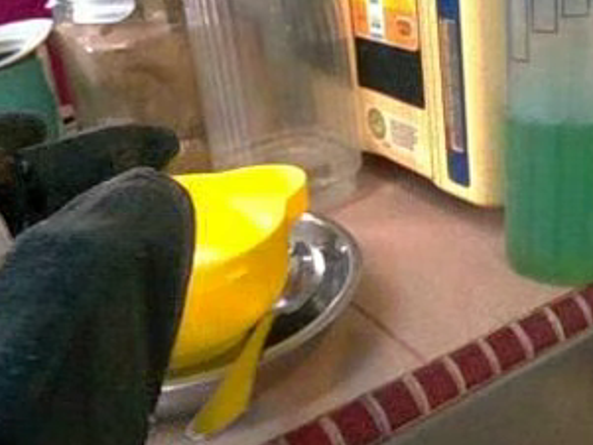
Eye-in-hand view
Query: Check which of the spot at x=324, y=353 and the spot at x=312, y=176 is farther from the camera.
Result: The spot at x=312, y=176.
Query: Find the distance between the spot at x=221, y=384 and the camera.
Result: 30.1 centimetres.
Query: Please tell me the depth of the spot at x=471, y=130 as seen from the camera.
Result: 38.8 centimetres.
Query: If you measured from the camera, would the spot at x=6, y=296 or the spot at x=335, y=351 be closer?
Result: The spot at x=6, y=296.
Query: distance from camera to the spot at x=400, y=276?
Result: 39.3 centimetres.
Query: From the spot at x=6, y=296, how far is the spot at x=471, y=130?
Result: 34.1 centimetres.
